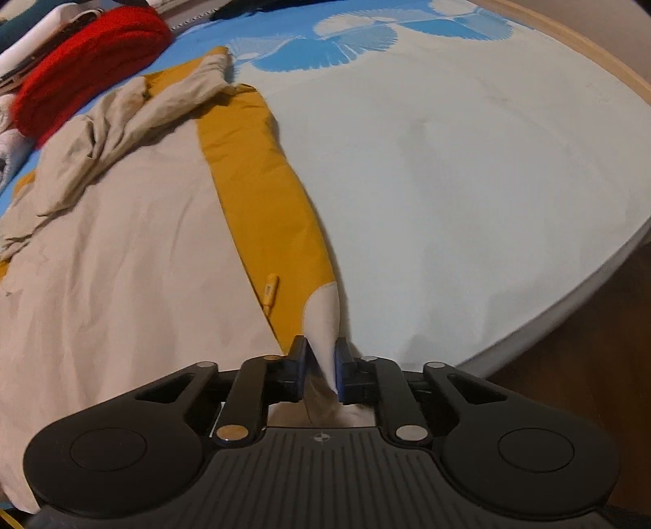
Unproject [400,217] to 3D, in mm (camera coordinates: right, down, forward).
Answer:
(56, -41, 213)

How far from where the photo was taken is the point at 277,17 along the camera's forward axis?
594 mm

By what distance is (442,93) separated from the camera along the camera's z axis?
291mm

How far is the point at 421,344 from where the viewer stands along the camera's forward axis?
16.7 centimetres

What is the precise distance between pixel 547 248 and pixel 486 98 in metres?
0.213

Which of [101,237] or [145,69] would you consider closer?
[101,237]

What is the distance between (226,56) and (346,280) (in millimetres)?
475

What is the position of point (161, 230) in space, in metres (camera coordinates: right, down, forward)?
(-0.153, -0.042, 0.259)

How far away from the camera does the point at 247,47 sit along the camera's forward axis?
0.486m

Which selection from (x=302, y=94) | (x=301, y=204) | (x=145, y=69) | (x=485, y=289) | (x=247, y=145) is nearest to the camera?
(x=485, y=289)

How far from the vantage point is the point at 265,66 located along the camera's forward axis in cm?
40.4

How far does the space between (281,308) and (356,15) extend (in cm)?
69.3

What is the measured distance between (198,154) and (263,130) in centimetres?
8.9

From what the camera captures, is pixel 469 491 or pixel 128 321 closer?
pixel 469 491

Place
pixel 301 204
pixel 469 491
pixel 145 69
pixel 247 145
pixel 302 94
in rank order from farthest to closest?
pixel 145 69 → pixel 302 94 → pixel 247 145 → pixel 301 204 → pixel 469 491

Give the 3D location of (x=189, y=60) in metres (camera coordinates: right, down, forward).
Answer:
(-0.314, -0.502, 0.536)

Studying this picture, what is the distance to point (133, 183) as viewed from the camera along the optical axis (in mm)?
308

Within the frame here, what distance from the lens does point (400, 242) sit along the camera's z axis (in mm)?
203

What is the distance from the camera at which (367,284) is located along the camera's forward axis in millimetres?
191

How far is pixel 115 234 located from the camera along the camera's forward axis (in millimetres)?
270

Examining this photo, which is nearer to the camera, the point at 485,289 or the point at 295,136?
the point at 485,289

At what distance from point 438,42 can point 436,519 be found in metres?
0.568

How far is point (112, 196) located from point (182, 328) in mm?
231
